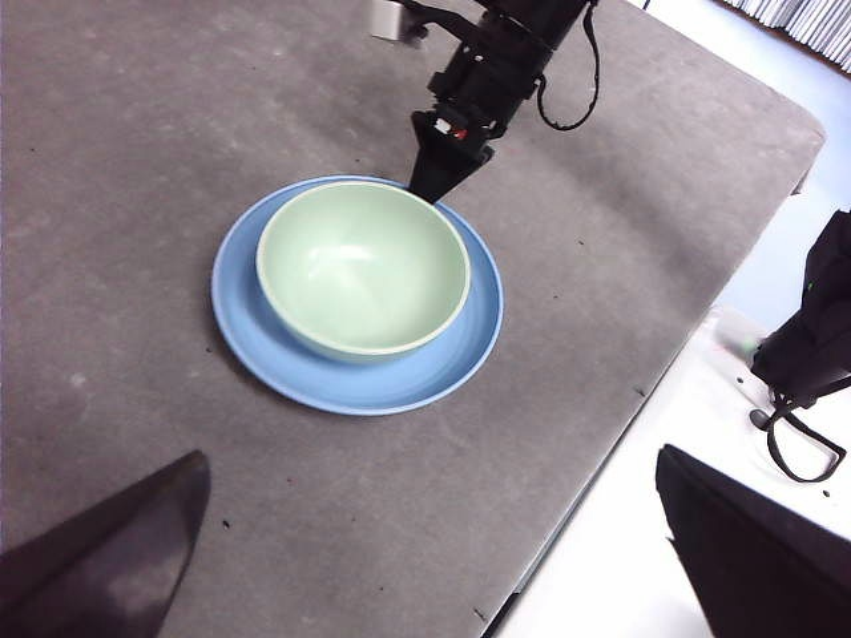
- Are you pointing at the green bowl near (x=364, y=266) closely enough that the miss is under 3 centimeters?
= No.
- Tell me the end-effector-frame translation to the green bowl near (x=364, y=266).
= Left by 5.7 centimeters, then down by 5.6 centimeters, then forward by 35.6 centimeters.
